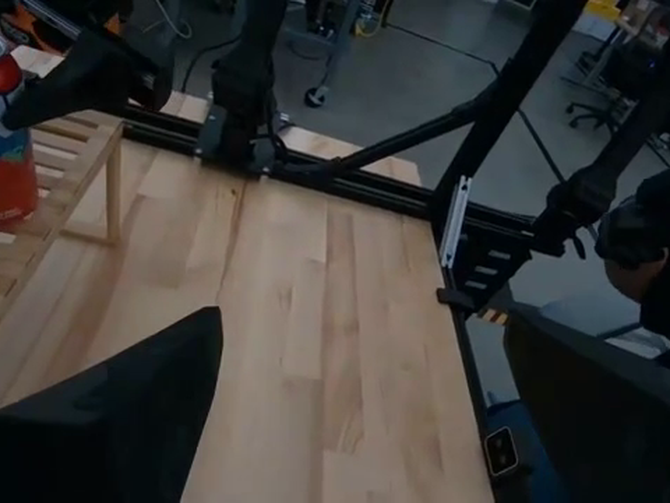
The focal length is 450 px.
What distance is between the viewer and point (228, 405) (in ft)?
1.514

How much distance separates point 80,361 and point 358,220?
1.504 ft

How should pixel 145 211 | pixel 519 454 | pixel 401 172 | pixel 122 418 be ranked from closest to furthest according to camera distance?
pixel 122 418 → pixel 519 454 → pixel 145 211 → pixel 401 172

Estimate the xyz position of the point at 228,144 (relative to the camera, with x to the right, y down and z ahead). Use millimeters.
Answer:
(-168, -168, 713)

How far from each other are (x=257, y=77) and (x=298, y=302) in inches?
12.43

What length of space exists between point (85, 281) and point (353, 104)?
2815 mm

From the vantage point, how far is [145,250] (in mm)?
564

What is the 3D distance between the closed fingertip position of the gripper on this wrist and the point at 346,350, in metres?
0.466

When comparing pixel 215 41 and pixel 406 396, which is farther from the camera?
pixel 215 41

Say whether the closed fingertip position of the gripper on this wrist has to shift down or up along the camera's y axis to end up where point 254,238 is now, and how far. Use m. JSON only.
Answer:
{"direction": "up", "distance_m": 0.039}

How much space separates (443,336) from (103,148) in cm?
47.8

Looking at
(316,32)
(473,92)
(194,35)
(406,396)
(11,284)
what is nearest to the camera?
(11,284)

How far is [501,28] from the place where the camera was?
5592 millimetres

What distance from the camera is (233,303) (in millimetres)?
553

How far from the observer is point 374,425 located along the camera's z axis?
0.503 meters

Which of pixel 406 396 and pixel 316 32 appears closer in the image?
pixel 406 396

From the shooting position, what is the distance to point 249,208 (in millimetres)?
685

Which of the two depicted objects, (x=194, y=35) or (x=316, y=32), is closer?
(x=194, y=35)

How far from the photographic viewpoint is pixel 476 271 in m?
0.899

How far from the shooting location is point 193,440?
3.48 inches

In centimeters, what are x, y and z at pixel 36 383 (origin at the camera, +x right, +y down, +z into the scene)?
(-27.7, 12.3, 41.4)

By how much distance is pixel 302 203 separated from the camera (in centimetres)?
73.8

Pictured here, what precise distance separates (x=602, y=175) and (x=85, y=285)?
79.5 cm

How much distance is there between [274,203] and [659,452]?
67.3cm

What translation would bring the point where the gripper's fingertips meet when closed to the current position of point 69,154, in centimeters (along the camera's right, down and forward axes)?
(-24.6, -10.6, 28.9)

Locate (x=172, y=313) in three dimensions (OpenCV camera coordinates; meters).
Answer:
(-0.186, 0.071, 0.515)

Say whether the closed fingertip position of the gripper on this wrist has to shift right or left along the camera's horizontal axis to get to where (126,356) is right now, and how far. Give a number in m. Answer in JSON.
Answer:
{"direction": "left", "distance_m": 0.045}
